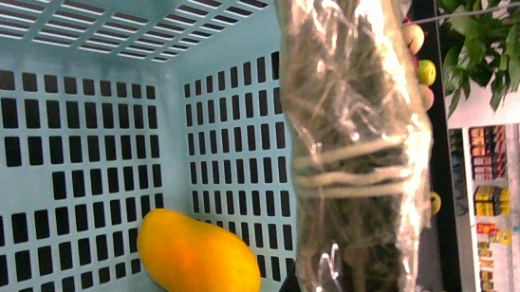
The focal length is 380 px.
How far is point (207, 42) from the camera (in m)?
0.311
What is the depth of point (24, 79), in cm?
28.1
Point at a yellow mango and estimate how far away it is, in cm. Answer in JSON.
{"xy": [198, 262], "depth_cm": 30.5}
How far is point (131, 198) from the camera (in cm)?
34.2
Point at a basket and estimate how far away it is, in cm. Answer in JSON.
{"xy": [81, 122], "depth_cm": 30.9}
